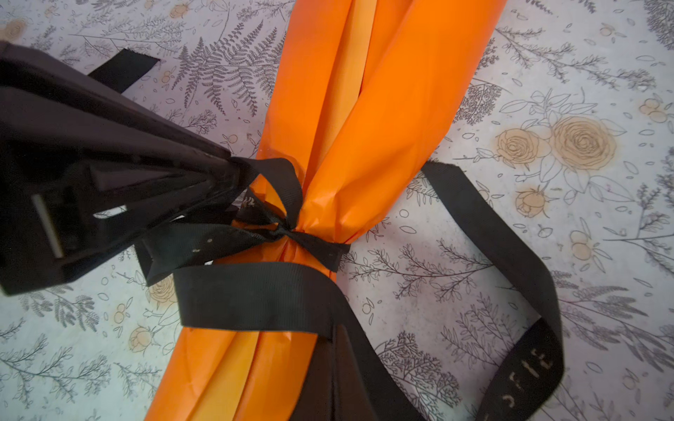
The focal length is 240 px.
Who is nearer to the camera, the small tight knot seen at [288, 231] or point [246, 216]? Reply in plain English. Comparing how far the small tight knot seen at [288, 231] and point [246, 216] are from the camera, the nearer is the small tight knot seen at [288, 231].
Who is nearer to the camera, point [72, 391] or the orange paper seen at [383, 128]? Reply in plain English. Comparing how far point [72, 391] and the orange paper seen at [383, 128] are from the camera, the nearer is the orange paper seen at [383, 128].
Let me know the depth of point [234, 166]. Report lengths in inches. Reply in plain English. The camera is separated from point [234, 166] by 5.0 in.
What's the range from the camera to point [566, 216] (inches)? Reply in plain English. From the lens, point [566, 216] is about 6.1 in away.
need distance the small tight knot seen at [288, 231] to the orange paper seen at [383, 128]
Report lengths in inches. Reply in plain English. Between the small tight knot seen at [288, 231] and the orange paper seen at [383, 128], the distance is 2.9 in.
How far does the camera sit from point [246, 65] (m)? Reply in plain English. From the viewpoint of this photo, point [246, 65] is 0.226 m away.
